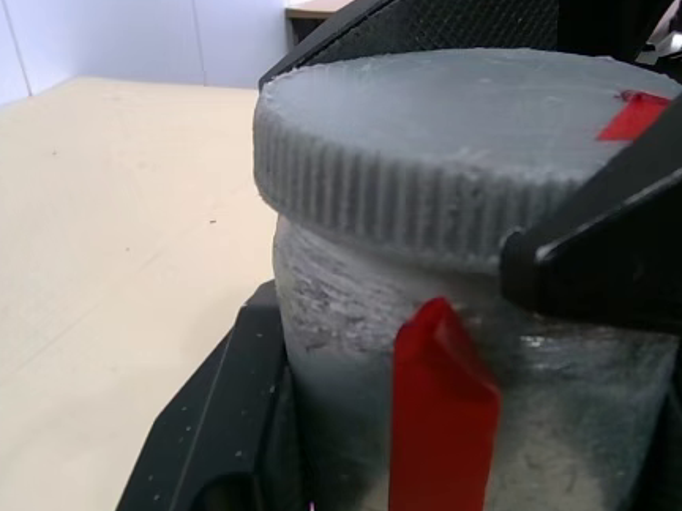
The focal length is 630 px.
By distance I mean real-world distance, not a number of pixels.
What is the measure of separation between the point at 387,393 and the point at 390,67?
40 millimetres

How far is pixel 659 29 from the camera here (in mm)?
113

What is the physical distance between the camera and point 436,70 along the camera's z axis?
0.07m

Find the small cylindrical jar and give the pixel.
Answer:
[455,406]

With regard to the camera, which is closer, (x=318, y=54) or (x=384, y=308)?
(x=384, y=308)

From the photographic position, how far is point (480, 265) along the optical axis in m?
0.05

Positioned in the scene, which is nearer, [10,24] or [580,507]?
[580,507]

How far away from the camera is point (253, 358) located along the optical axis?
70mm

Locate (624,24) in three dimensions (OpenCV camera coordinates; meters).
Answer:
(0.050, -0.041, 0.105)

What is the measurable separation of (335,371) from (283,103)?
2.8 centimetres

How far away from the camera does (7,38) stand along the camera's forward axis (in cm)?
77.1

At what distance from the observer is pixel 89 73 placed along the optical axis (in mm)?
870

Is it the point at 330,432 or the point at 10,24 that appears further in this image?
the point at 10,24

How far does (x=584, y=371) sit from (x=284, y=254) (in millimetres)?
32

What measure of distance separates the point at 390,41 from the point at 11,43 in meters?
0.83

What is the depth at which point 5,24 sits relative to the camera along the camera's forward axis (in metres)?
0.77

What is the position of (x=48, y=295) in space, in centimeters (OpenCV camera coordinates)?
(-18.0, 2.5, 40.2)

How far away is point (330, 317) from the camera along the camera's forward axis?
0.06 metres
